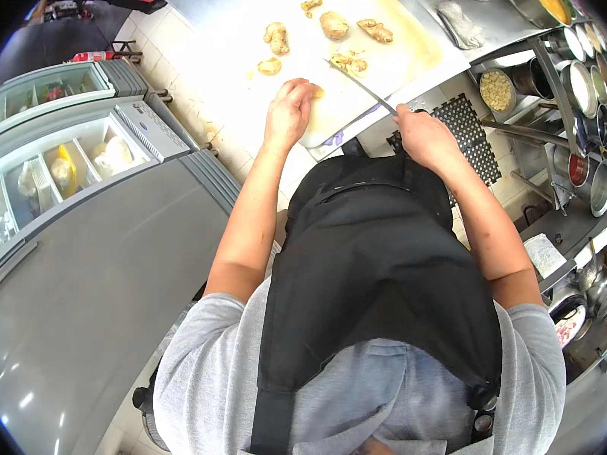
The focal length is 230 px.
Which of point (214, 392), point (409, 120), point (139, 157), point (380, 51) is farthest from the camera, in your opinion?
point (139, 157)

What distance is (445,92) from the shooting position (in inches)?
38.01

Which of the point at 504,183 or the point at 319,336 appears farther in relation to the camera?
the point at 504,183

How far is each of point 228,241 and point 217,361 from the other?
24.5cm

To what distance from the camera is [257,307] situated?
228mm

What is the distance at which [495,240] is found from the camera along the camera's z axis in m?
0.26

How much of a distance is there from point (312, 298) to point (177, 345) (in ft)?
0.54

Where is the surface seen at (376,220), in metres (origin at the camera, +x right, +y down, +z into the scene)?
(0.090, -0.009, 0.280)

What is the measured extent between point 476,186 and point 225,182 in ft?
3.66

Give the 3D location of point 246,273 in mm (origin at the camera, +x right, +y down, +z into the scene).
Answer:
(-94, 75, 371)

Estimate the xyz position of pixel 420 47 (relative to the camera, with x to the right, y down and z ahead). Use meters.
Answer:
(0.230, -0.367, 0.319)

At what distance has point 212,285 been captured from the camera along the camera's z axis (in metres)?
0.35

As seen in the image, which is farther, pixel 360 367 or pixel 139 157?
pixel 139 157

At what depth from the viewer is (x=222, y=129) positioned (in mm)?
1390

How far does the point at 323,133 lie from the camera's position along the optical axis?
0.46 m

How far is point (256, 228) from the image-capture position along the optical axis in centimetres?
40.2

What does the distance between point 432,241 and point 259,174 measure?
0.30m

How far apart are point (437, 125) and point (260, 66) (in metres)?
0.35

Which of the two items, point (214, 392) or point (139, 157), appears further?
point (139, 157)

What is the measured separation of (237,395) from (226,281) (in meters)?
0.22

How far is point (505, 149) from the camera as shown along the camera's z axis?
99.0 cm

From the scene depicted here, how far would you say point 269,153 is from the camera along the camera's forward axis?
40.0 centimetres

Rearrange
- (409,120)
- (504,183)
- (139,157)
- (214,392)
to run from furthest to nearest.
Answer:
(504,183) → (139,157) → (409,120) → (214,392)
